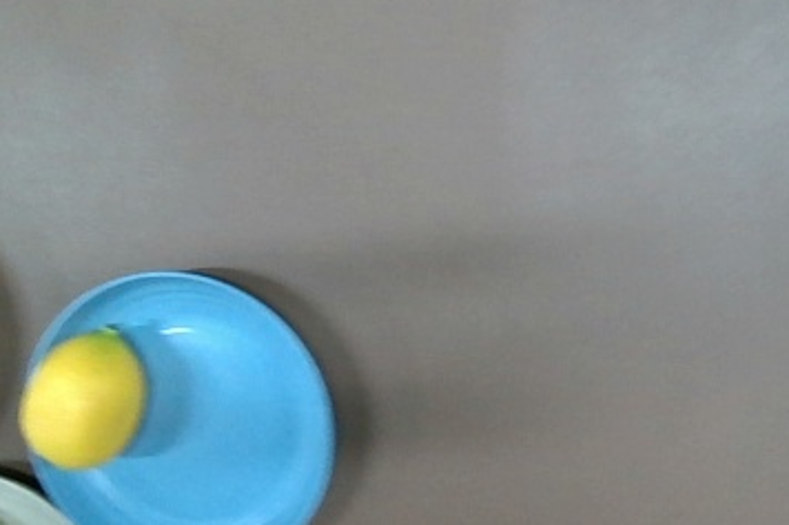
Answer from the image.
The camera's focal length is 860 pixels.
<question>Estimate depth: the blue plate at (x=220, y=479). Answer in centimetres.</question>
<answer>55.0 centimetres</answer>
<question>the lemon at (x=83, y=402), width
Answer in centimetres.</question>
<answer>7.5 centimetres</answer>
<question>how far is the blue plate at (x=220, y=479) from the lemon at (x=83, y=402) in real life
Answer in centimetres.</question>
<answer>9.9 centimetres</answer>
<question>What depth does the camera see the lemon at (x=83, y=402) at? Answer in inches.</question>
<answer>19.5 inches</answer>
